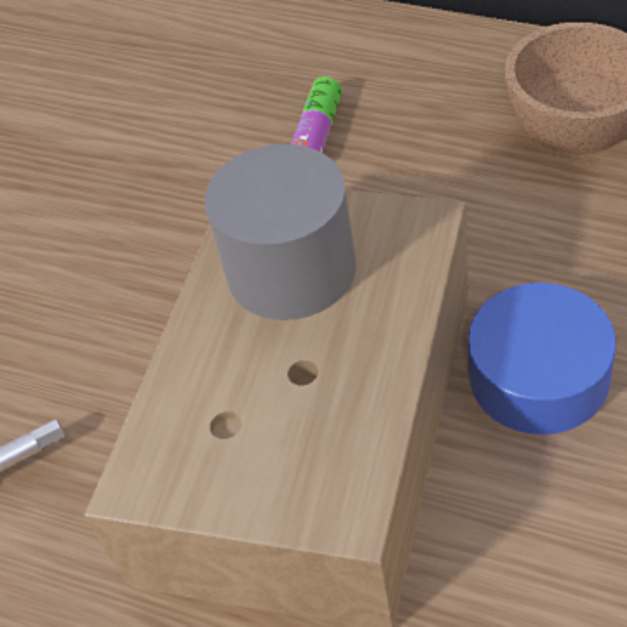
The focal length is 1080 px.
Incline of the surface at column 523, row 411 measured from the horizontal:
90°
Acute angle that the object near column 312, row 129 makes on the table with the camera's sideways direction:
76°
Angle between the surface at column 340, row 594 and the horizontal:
90°
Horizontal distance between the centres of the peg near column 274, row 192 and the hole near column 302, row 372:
1.8 in
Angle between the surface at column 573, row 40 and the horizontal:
81°
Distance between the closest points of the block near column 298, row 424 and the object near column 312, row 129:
2.2 in
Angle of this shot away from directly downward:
39°
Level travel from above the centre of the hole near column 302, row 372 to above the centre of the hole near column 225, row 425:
1.2 in
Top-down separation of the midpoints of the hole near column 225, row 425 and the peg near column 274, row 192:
2.6 in
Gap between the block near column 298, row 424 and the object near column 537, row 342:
0.3 in
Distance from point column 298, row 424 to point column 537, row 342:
3.9 in
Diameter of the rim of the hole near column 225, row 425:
0.4 in
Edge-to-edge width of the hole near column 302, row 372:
0.4 in
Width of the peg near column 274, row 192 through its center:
1.8 in
